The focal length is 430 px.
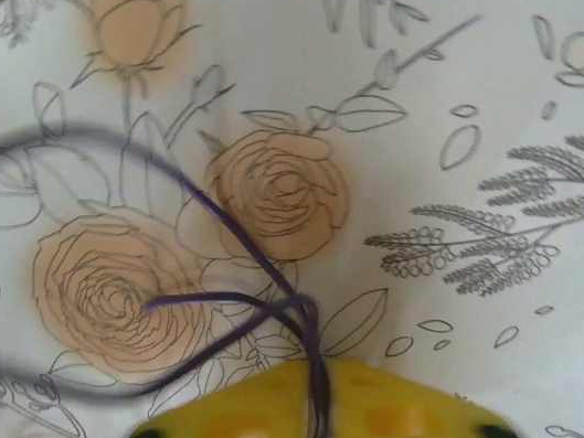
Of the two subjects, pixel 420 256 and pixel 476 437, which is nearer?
pixel 476 437

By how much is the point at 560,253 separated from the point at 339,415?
0.050 metres

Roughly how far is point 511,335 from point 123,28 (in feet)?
0.304

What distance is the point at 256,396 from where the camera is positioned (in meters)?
0.074

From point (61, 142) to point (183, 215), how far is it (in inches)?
1.04

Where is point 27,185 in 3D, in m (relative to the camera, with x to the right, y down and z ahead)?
(-0.052, -0.007, 0.087)

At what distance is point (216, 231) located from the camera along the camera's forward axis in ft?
0.278

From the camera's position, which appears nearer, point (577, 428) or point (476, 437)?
point (476, 437)

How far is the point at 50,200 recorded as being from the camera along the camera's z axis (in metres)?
0.087

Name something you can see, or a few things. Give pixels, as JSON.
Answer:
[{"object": "dark strand", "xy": [244, 239]}]

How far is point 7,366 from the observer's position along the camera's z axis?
0.338 feet

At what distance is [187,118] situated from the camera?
0.256 ft

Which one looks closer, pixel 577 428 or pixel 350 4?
pixel 350 4

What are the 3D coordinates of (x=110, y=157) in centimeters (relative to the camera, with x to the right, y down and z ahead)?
(-3.4, -1.2, 8.2)

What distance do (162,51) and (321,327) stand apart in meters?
0.060

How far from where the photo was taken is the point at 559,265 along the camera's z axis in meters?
0.078

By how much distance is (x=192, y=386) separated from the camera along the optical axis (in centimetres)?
9.8

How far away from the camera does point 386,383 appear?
7.7 centimetres
